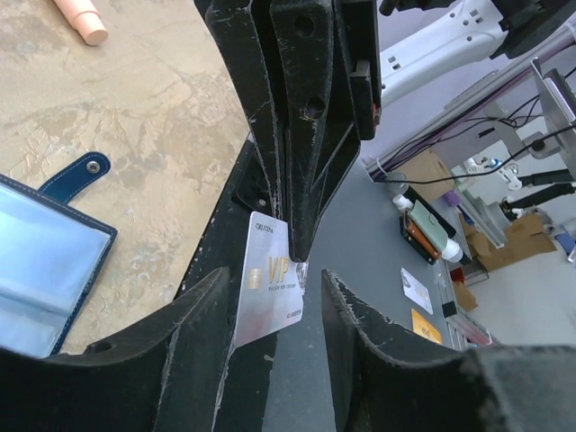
Q: Is the gripper going to be short of the card holder located at <55, 247> even after moving 12 centimetres in the direction it points?
A: Nope.
Q: Is the pointing axis of your fingers within 3 centimetres of the silvery credit card located at <273, 285>?
A: Yep.
Q: depth of the silvery credit card located at <273, 285>
Answer in centimetres.
A: 16.3 centimetres.
